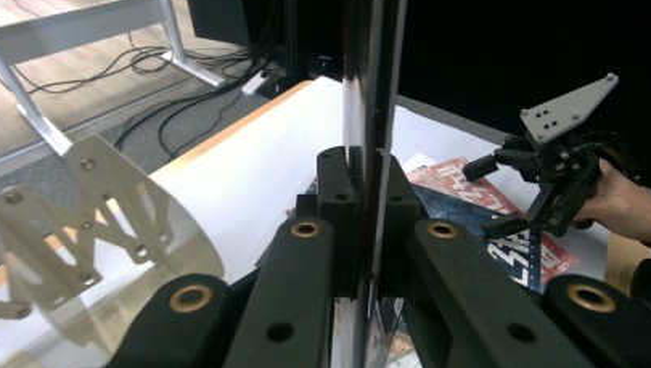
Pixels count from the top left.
the spot at pixel x=454, y=85 camera range - 110 centimeters
the spot at pixel x=143, y=139 distance to camera - 155 centimeters
depth to the spot at pixel x=98, y=201 - 29 centimeters
nearer to lens (the spot at pixel x=200, y=127 / the spot at pixel x=26, y=335) - The spot at pixel x=26, y=335
nearer item, the spot at pixel x=87, y=233 vs the spot at pixel x=45, y=87 - The spot at pixel x=87, y=233
